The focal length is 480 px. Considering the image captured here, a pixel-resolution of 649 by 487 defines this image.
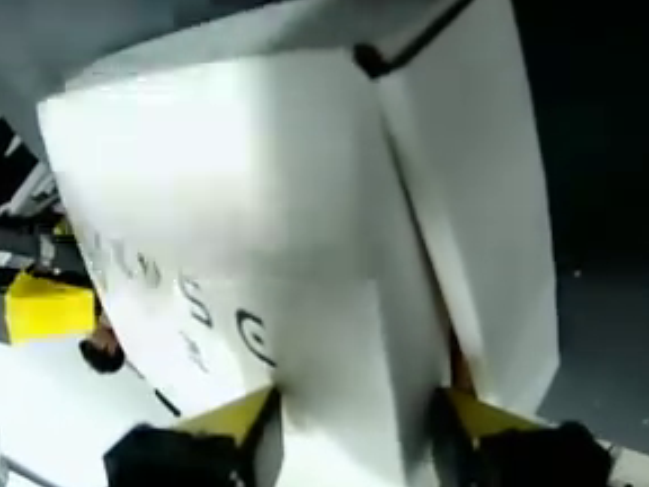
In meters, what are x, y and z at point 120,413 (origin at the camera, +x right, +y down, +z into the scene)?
(-1.543, 1.301, 3.182)

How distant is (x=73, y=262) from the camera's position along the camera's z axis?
23.0 cm

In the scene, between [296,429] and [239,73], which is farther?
[296,429]

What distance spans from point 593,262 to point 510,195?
0.136ft

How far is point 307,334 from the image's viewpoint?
0.328ft

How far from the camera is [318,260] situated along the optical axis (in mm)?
86

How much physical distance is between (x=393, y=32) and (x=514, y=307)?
7.4 centimetres

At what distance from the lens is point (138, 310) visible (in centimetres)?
18.1

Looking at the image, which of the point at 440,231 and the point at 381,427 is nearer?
the point at 440,231

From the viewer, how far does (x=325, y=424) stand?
11.6 cm

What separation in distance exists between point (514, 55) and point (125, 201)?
4.61 inches

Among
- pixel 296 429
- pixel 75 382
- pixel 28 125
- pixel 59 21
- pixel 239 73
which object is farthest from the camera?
pixel 75 382

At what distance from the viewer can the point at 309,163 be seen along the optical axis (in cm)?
7.6

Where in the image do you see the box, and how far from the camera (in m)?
(276,217), 0.088 m

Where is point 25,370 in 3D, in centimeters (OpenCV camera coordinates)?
(-199.8, 88.2, 263.0)

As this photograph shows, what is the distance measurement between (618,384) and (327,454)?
0.364 feet

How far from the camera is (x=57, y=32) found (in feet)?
0.68

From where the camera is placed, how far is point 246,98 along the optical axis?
0.08 m
